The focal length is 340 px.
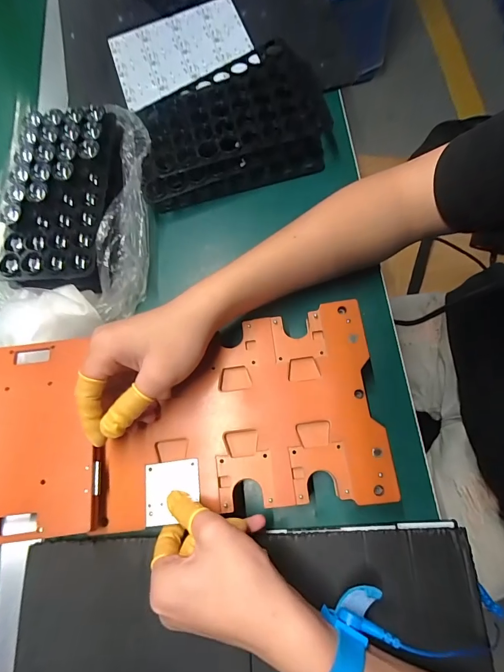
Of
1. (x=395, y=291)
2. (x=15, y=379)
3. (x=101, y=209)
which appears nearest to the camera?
(x=15, y=379)

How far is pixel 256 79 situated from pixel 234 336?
12.04 inches

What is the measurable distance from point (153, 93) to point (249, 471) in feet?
1.531

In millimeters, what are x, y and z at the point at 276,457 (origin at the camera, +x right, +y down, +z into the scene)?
(20, 100, 273)

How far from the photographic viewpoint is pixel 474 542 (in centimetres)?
41.1

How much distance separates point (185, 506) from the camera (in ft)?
0.805

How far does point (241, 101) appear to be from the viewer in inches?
15.51

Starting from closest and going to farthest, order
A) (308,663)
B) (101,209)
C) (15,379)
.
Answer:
(308,663) < (15,379) < (101,209)

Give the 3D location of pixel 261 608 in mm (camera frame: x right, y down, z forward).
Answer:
(6, 166, 195)

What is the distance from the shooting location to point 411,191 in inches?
11.62

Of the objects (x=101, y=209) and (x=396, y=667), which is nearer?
(x=396, y=667)

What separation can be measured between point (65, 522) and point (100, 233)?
0.801 ft

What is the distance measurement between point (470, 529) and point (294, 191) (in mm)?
466

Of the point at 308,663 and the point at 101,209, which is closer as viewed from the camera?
the point at 308,663

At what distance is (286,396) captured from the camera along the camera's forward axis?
28.9cm

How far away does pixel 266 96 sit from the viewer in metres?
0.392

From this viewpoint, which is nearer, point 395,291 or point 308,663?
point 308,663

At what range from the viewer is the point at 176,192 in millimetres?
388

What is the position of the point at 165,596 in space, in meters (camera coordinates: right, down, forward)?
(-0.055, 0.167, 0.206)

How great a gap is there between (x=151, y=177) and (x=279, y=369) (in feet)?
0.828

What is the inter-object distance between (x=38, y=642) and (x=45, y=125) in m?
0.481

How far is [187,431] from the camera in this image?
0.939 ft

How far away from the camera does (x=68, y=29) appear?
51.0 cm
